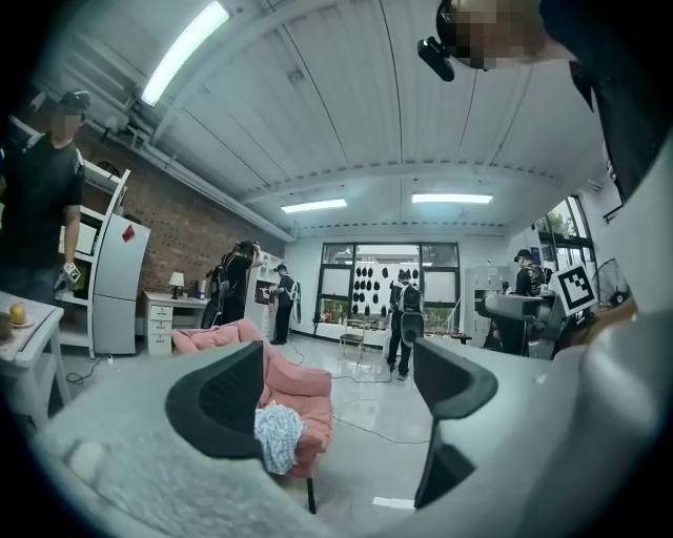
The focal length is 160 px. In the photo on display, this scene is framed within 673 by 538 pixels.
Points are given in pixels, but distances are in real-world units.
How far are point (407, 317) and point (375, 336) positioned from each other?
154.1cm

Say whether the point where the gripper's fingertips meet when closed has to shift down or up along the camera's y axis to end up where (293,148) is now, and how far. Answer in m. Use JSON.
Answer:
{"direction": "up", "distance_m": 1.578}

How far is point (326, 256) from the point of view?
4.441m

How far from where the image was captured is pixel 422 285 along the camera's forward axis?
11.447ft

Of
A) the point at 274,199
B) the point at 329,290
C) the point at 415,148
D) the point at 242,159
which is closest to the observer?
the point at 415,148

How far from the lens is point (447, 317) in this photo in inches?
122.98

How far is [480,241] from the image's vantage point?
308.5 cm

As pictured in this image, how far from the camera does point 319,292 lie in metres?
4.156

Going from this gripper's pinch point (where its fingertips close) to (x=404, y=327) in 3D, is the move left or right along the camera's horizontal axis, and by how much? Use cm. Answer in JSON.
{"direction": "right", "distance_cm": 85.4}

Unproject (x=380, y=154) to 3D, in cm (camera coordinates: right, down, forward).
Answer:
(53.1, -142.0, 182.5)

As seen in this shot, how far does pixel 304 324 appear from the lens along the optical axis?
3863 millimetres

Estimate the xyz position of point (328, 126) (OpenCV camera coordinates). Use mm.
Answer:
(-126, -1551, 1479)

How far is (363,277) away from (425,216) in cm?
206.1

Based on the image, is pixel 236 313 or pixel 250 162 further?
pixel 250 162

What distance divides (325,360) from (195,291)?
251.6 cm

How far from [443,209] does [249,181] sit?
371.8 cm

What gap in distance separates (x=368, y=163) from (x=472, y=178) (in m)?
1.494

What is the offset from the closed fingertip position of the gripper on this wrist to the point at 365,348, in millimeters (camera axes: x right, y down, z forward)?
(551, 1818, 3083)

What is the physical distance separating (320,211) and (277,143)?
1816 millimetres

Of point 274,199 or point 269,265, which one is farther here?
point 269,265

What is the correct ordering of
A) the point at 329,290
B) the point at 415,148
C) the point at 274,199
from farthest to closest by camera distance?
1. the point at 329,290
2. the point at 274,199
3. the point at 415,148

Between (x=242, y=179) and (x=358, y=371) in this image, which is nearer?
(x=358, y=371)

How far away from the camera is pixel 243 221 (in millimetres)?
3158

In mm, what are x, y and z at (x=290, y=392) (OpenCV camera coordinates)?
(-302, 804, 798)

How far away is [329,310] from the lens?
405.0 centimetres

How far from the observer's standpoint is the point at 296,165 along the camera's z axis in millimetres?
2123

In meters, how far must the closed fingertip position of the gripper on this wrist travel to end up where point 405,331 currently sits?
2.193
